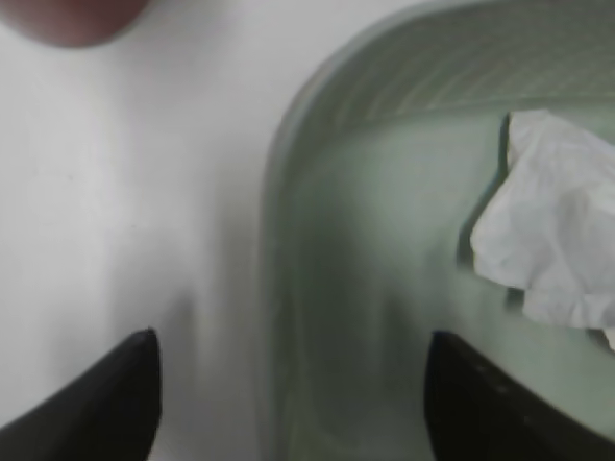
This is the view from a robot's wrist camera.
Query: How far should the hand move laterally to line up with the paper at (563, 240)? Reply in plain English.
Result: Seen from the wrist camera, the paper at (563, 240) is offset from the fingertips by 3.0 in to the right.
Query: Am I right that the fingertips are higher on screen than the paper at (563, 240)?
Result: No.
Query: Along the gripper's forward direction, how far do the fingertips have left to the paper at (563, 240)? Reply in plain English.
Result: The axial distance from the jaws to the paper at (563, 240) is 1.4 in.
